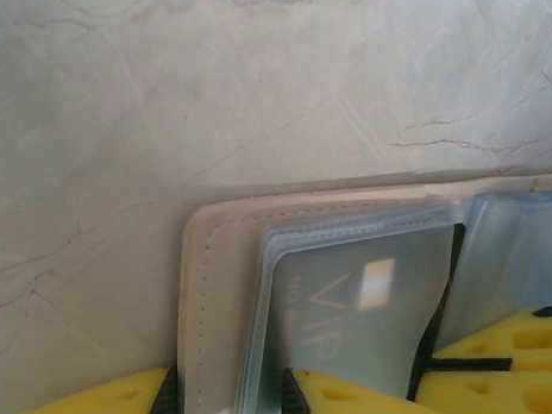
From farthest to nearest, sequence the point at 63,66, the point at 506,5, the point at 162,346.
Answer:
1. the point at 506,5
2. the point at 162,346
3. the point at 63,66

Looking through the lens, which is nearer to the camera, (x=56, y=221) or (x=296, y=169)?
(x=56, y=221)

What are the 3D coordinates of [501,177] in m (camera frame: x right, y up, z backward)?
(0.059, 0.008, -0.130)

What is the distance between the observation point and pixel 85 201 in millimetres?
69

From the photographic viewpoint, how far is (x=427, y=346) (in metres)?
0.124

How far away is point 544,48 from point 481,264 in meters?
0.056

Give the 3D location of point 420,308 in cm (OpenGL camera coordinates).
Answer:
(3.5, -2.5, -11.7)

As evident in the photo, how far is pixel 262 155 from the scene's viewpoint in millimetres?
85

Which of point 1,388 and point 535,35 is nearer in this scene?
point 1,388

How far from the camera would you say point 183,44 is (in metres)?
0.070

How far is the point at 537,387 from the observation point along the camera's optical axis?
109 millimetres

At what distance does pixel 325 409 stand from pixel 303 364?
0.028m

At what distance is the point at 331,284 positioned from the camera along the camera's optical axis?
97 mm

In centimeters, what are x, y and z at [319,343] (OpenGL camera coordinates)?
(0.9, -2.9, -10.0)

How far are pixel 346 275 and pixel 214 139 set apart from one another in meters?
0.041

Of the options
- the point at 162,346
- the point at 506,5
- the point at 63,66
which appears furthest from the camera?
the point at 506,5

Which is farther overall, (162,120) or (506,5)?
(506,5)

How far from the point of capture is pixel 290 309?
9.3 centimetres

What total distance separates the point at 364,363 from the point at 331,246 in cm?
3.4

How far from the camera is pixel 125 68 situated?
6.6cm

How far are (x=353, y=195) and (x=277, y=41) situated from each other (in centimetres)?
3.6

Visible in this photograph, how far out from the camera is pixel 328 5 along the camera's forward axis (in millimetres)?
82

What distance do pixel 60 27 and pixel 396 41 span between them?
0.063 m
